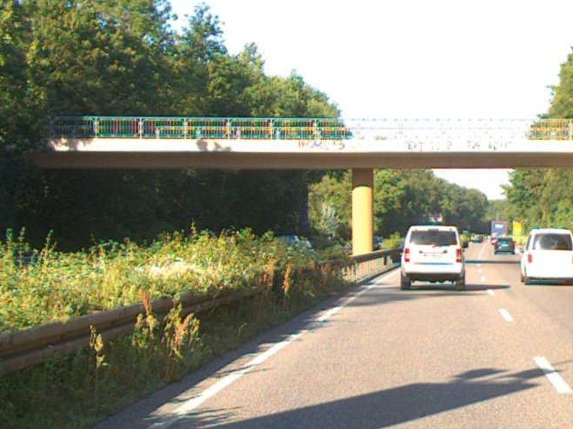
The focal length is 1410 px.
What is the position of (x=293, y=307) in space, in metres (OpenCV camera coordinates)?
(0.15, 1.74, 27.77)

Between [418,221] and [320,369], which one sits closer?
[320,369]

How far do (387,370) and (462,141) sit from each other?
177 feet

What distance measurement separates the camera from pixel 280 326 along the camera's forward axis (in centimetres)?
2340

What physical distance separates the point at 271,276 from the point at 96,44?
195 feet

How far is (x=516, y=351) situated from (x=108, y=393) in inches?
293

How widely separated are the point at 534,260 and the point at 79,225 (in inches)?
1551

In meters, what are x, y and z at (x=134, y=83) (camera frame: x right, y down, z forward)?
(-8.50, -7.03, 81.08)

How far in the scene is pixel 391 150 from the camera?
7068cm

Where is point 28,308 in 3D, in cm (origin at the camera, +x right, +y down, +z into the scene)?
(-224, 79, 1272)

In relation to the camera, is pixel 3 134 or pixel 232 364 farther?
pixel 3 134

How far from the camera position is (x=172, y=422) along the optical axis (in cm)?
1153

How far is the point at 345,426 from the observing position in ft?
37.0

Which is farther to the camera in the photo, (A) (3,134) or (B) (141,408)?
(A) (3,134)

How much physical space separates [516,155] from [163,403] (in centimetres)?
5965

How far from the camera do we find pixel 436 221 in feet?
127

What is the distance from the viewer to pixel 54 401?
11280 mm

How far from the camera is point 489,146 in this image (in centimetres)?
6920

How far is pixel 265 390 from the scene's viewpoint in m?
13.9

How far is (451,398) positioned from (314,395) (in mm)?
1350

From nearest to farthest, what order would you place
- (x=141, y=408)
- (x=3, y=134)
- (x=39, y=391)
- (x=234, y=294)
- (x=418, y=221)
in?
(x=39, y=391)
(x=141, y=408)
(x=234, y=294)
(x=418, y=221)
(x=3, y=134)

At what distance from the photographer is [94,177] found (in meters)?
80.2

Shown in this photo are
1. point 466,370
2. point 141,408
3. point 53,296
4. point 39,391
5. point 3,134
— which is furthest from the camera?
point 3,134
